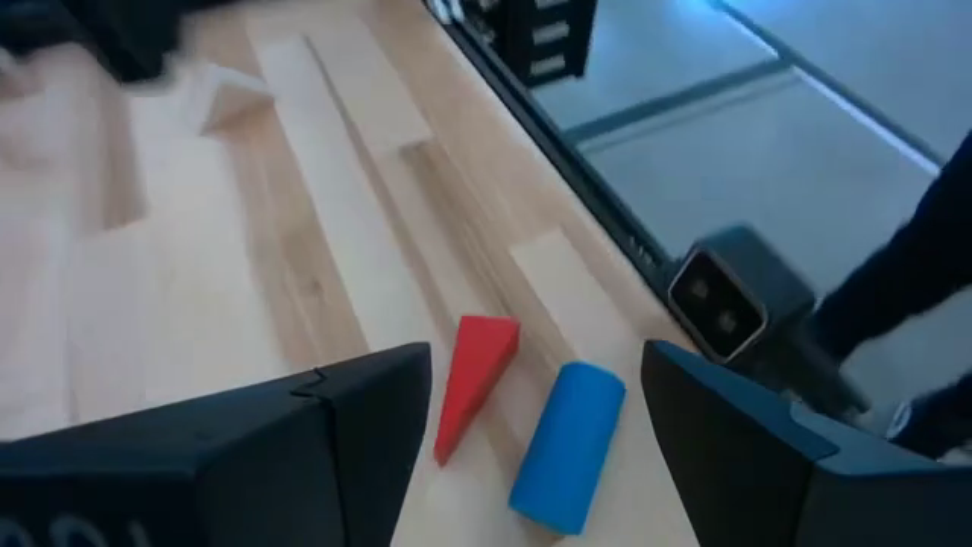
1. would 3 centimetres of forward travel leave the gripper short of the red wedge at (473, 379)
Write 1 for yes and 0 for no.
1
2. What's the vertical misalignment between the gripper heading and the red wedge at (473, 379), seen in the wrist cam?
down 5.1 centimetres
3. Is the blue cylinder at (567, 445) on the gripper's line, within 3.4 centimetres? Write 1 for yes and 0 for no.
0
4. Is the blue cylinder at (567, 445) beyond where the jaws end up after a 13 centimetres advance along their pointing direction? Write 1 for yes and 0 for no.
0
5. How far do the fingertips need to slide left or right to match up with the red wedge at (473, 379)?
left 1.8 centimetres
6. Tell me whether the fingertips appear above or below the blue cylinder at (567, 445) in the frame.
above
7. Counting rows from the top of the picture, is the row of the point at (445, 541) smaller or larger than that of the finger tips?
larger
